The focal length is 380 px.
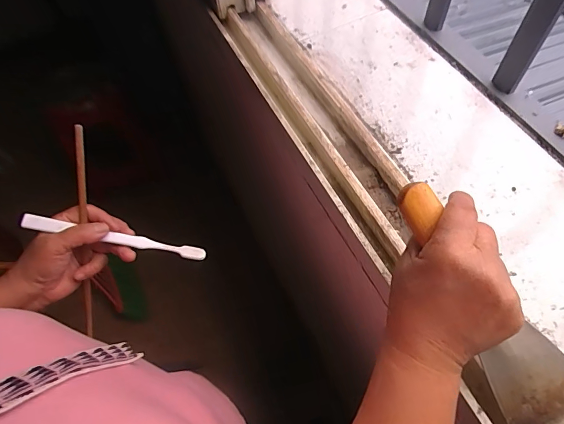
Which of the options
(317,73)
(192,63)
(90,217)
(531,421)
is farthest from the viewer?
(192,63)

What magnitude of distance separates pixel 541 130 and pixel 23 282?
56.3cm

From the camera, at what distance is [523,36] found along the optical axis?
40.0 centimetres

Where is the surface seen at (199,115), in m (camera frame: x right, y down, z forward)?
(-0.292, -0.342, 1.368)

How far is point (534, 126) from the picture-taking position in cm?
42.8

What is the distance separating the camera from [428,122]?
445 mm

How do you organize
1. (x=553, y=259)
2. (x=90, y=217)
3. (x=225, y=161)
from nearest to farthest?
1. (x=553, y=259)
2. (x=90, y=217)
3. (x=225, y=161)

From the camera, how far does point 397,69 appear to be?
48.8 centimetres

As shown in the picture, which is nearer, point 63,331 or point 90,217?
point 63,331

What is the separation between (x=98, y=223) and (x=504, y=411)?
1.297 ft

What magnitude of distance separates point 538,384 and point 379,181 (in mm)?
224

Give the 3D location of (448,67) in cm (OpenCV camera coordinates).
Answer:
(21.0, -18.2, 48.5)

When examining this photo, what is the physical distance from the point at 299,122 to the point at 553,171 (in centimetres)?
27.4

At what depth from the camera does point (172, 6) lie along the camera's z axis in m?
1.146

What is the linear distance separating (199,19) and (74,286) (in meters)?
0.968

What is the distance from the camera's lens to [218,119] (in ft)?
4.514

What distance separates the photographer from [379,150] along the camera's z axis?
0.411 m

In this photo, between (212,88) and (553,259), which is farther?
(212,88)

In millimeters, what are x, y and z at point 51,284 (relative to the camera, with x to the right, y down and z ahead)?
(-236, 74, 395)

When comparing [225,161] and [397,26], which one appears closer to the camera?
[397,26]

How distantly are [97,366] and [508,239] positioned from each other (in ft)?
1.216

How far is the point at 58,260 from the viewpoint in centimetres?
38.5

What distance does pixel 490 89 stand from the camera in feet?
1.510
